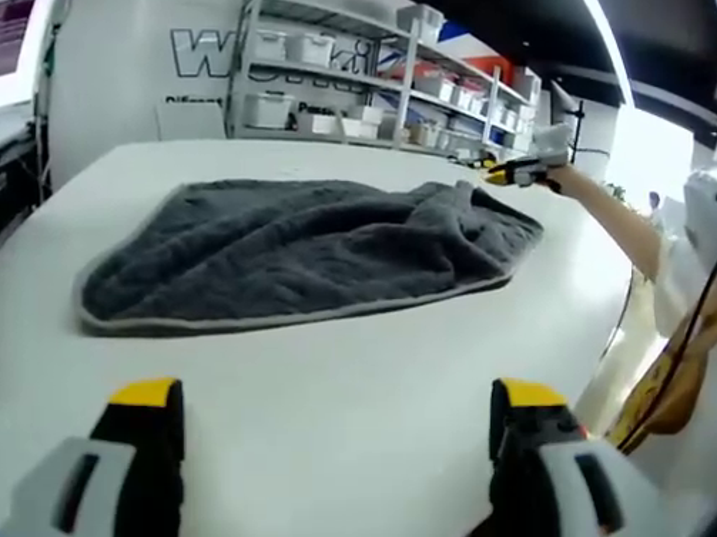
Prompt: Please report the distance between the lens and the surface at column 432, row 257. (Unit: centimeters) Tell me briefly.
Response: 27.7 cm from the camera.

Prompt: Please report the distance between the lens and the surface at column 341, row 61. (Unit: centimeters) Tell me briefly.
Response: 257.1 cm from the camera.

Prompt: Please report the distance between the lens and the surface at column 262, row 378. (Unit: centimeters) Tell me briefly.
Response: 15.0 cm from the camera.

Prompt: Please report the distance between the lens and the surface at column 224, row 447. (Unit: centimeters) Tell me briefly.
Response: 10.7 cm from the camera.

Prompt: Please report the distance between the lens and the surface at column 596, row 355. (Unit: centimeters) Tell me briefly.
Response: 19.7 cm from the camera.

